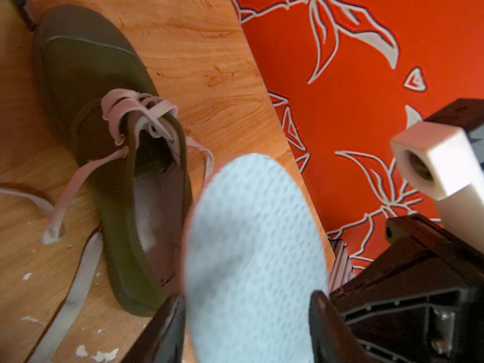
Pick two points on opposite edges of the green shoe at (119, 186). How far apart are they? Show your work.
Actual size ≈ 23.8 cm
Edges: (111, 23), (126, 310)
Apparent size = √((126 - 111)² + (310 - 23)²) = 287 px
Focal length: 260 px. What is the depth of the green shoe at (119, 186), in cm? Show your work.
Distance = focal length × actual size / apparent size = 260 × 23.8 / 287 = 21.6 cm
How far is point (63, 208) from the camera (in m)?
0.154
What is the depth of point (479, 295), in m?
0.140
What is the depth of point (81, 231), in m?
0.215
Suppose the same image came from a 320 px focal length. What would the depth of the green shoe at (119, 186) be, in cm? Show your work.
Distance = focal length × actual size / apparent size = 320 × 23.8 / 287 = 26.5 cm
